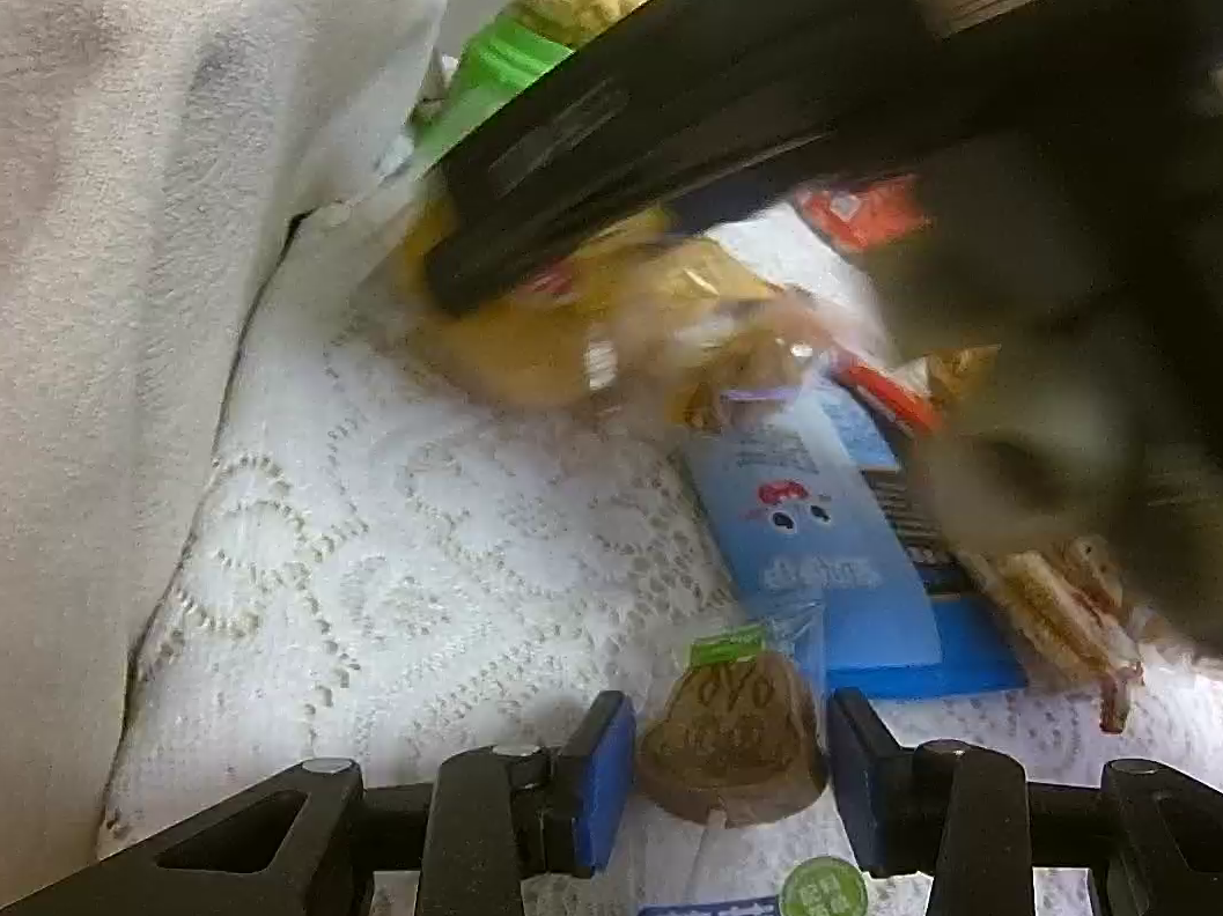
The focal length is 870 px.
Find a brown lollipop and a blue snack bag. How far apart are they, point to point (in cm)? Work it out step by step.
Brown lollipop: pixel (732, 747), depth: about 13.7 cm
Blue snack bag: pixel (825, 548), depth: about 22.4 cm
Difference in the image plane: about 3.7 cm
Depth difference = 22.4 - 13.7 = 8.7 cm
Straight-line distance = sqrt(difference in the image plane^2 + depth difference^2) = sqrt(3.7^2 + 8.7^2) = 9.5 cm
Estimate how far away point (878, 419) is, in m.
0.287
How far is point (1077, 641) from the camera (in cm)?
22.9
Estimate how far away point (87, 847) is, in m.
0.099
